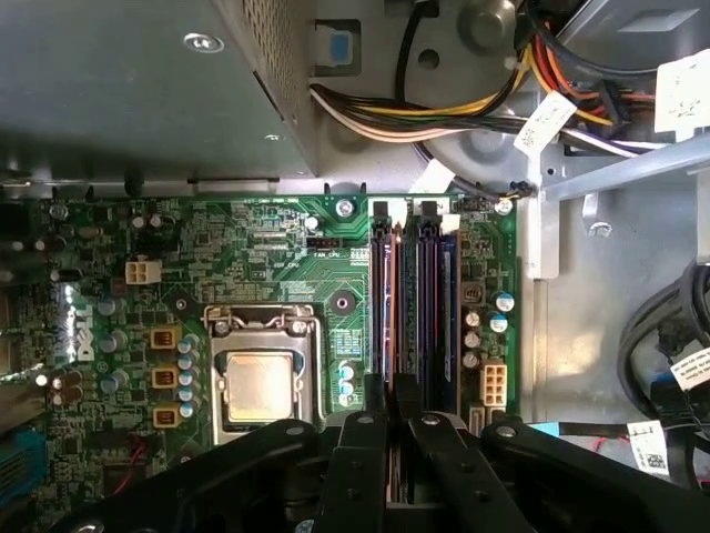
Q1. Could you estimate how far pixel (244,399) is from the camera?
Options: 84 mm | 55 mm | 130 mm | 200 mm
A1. 200 mm

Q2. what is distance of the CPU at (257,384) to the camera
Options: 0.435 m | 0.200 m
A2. 0.200 m

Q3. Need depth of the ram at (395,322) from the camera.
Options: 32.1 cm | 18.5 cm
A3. 18.5 cm

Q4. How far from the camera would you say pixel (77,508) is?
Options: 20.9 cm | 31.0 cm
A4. 20.9 cm

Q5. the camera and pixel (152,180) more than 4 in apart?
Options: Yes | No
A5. Yes

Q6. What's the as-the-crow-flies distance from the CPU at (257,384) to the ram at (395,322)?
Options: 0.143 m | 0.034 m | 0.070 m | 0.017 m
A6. 0.070 m

